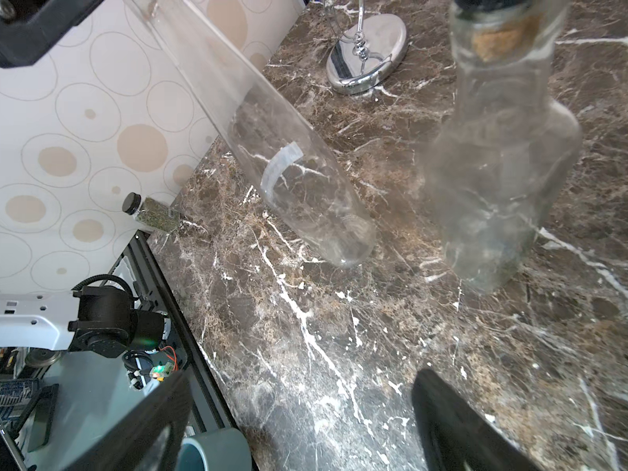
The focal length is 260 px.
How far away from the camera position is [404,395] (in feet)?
0.908

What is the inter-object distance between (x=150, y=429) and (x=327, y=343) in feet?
0.924

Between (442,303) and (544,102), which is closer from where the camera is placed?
(544,102)

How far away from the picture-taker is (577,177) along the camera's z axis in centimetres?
27.3

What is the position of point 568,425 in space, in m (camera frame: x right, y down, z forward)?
(0.201, 0.141, 0.220)

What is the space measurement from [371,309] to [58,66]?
0.663 m

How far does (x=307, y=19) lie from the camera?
0.623 m

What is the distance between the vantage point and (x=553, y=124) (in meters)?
0.110

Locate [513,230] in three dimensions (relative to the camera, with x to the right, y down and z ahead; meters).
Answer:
(0.108, -0.002, 0.149)

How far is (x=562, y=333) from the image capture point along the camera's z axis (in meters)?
0.240

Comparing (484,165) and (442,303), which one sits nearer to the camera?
(484,165)

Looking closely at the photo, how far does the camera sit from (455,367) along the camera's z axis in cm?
26.6

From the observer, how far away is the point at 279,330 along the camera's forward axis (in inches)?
14.63

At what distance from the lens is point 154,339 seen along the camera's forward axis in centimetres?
44.1

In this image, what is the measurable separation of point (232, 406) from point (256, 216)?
0.279 m

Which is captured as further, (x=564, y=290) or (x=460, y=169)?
(x=564, y=290)

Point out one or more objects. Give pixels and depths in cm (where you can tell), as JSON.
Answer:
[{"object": "small jar", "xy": [154, 212], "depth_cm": 54.1}, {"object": "label", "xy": [280, 167]}]

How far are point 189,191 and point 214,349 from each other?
1.190 ft
